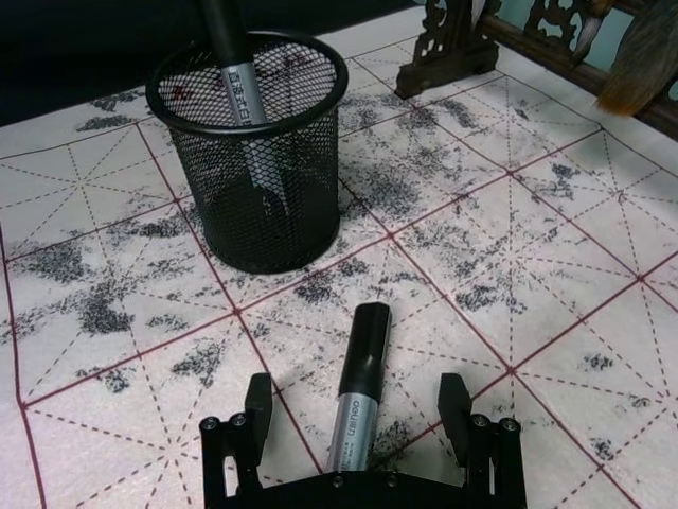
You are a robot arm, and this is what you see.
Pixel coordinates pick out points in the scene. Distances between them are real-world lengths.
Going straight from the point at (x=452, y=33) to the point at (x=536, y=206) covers 6.4 inches.
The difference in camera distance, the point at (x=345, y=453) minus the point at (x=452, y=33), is -6.5 inches.
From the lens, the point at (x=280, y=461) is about 7.0 inches away.
